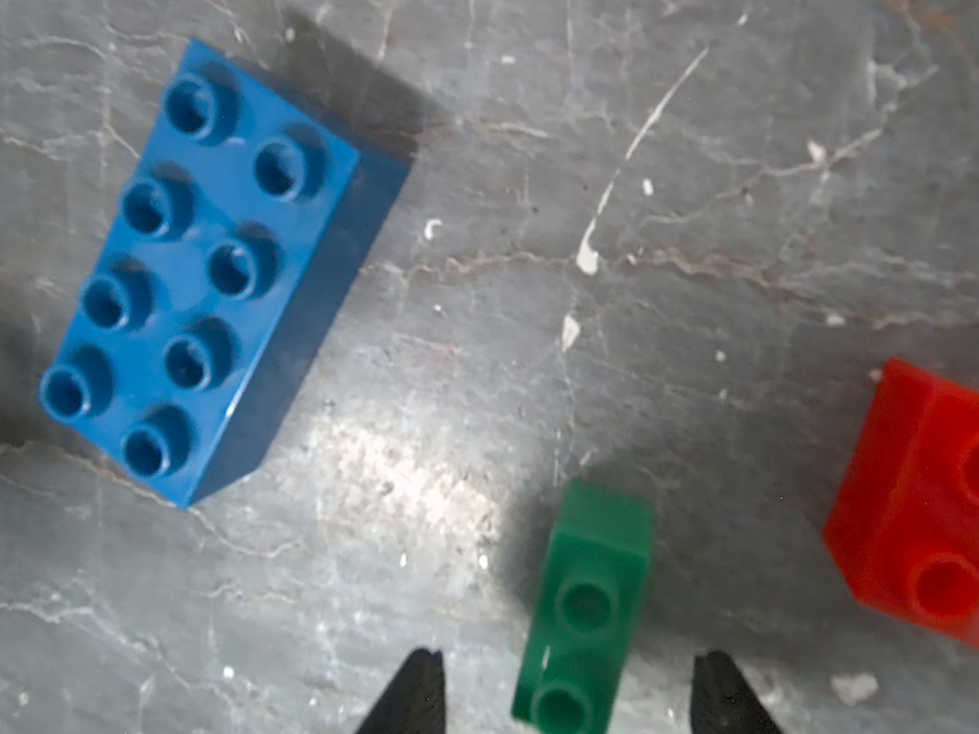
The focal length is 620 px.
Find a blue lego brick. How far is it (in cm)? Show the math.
Pixel: (255, 202)
Endpoints: (118, 460), (297, 109)
Size in pixels = √((297 - 118)² + (460 - 109)²) = 394 px
Actual size ≈ 5.7 cm
Distance from the camera = focal length · actual size / size in pixels = 620 · 5.7 / 394 = 9.0 cm
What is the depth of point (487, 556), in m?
0.110
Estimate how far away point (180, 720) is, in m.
0.124
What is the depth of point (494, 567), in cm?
11.0
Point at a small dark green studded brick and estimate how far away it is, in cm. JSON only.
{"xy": [599, 551], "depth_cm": 9.1}
